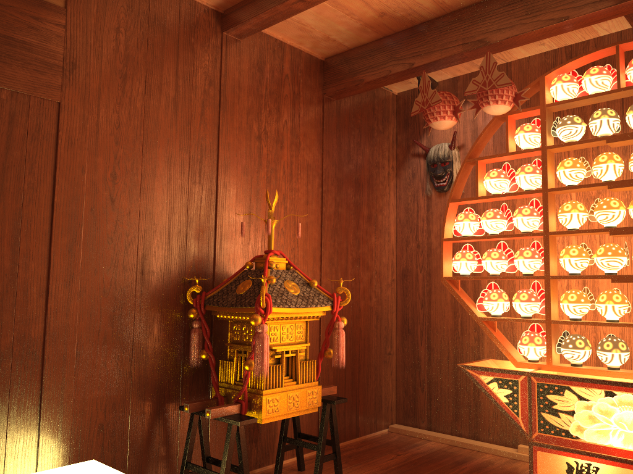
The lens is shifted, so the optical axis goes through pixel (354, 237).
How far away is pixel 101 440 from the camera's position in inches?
93.9

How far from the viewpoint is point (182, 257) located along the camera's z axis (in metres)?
2.74

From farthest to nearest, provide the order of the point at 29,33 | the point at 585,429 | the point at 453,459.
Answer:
the point at 453,459 → the point at 585,429 → the point at 29,33

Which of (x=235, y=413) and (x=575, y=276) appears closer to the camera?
(x=235, y=413)

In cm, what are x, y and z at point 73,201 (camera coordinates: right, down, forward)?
(-121, -15, 234)

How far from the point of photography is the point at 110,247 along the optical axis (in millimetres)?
2466

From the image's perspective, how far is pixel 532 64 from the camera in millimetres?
3538

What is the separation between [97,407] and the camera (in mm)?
2381

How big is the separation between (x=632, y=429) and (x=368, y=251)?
2.02 meters

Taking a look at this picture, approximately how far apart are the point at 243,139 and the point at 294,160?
0.40m

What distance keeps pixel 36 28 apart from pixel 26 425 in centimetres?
162

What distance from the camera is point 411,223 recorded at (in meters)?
4.05

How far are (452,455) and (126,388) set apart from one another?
6.43 feet

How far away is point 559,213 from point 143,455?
2.30m

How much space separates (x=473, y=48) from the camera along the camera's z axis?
2.89m

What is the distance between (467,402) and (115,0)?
3.09 meters

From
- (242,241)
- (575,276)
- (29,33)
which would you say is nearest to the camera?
(29,33)

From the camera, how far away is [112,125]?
2503 millimetres

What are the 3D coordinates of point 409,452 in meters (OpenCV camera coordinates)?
(0.34, 1.35, 3.41)

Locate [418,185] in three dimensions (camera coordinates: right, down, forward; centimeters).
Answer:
(47, -38, 404)

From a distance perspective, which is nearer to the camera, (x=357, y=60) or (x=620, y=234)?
(x=620, y=234)

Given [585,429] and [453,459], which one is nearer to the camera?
[585,429]

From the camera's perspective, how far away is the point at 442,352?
3.80 metres
